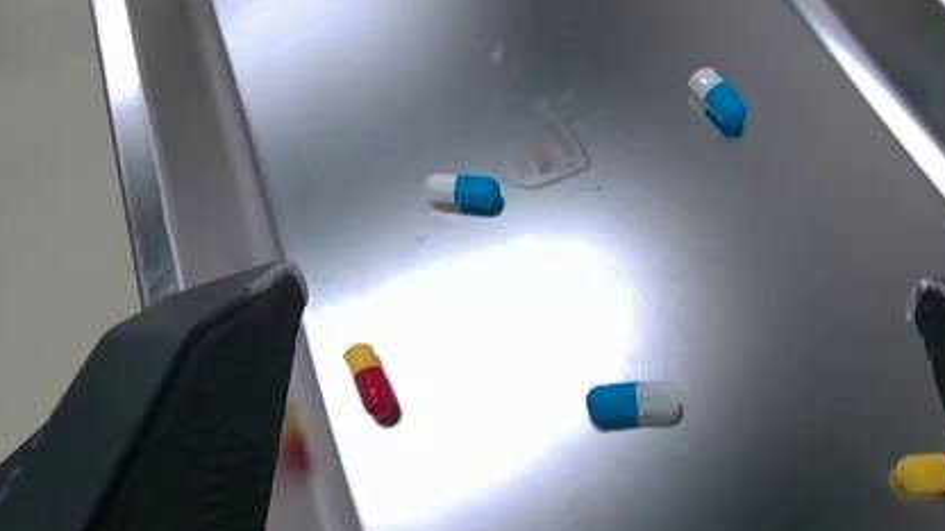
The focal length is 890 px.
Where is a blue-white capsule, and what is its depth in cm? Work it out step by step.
Pixel: (625, 405)
Opposite edges: (589, 408), (680, 401)
Apparent span = √((680 − 589)² + (408 − 401)²) = 91 px
Physical span ≈ 2.1 cm
Distance = focal length × physical span ÷ apparent span = 890 × 2.1 ÷ 91 = 20.5 cm
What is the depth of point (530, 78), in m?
0.255
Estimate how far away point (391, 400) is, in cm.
20.3
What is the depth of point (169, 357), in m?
0.070
